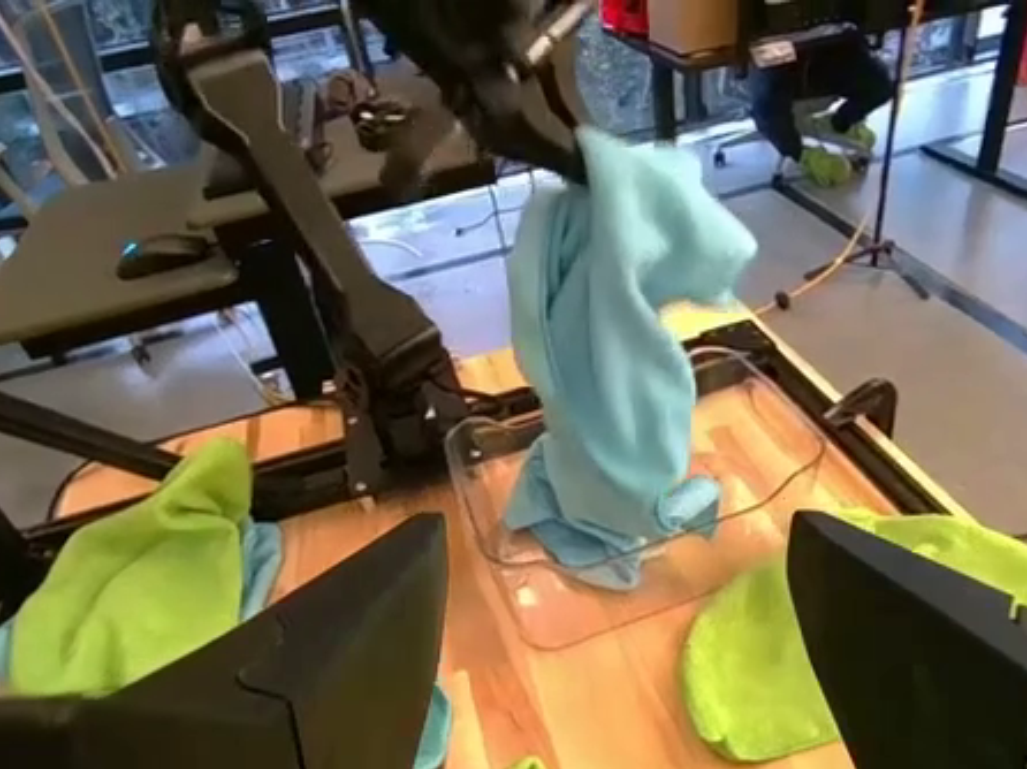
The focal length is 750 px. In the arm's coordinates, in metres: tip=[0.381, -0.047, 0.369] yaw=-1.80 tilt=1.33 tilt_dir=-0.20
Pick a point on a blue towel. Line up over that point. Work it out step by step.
Blue towel: pixel (632, 242)
Spot straight below the gripper: below the picture
Error right in the picture ≈ 0.020 m
Error up in the picture ≈ 0.324 m
Picture right, in the arm's axes = (cos(yaw), sin(yaw)) = (cos(-1.80), sin(-1.80)) = (-0.227, -0.974)
Picture up, in the arm's axes = (-sin(yaw), cos(yaw)) = (0.974, -0.227)
Move = error right × picture right + error up × picture up = 0.020 × (-0.227, -0.974) + 0.324 × (0.974, -0.227) = (0.311, -0.093) m
Goal = tip + move = (0.381, -0.047) + (0.311, -0.093) = (0.692, -0.140) m
Distance to move = √(0.311² + (-0.093)²) = 0.325 m
Lined up before moving (within 0.02 m)? 0.325 ≥ 0.02, so no
